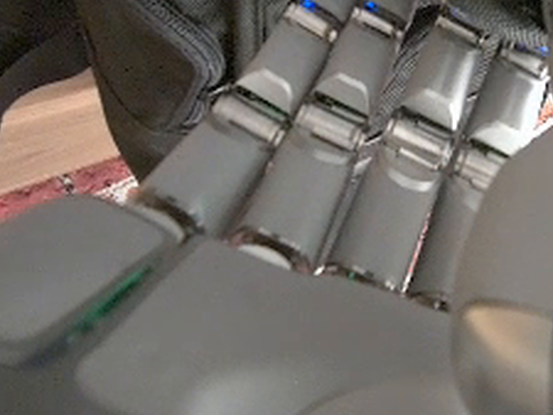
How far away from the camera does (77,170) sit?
700 mm

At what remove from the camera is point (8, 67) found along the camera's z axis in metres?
0.383

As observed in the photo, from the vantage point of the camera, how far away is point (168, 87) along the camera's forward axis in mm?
248

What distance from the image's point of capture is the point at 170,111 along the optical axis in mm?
263

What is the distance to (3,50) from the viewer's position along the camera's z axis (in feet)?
1.256

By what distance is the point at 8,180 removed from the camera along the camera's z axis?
648 mm

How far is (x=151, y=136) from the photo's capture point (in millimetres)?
294

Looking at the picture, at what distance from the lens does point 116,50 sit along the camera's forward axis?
24.9cm
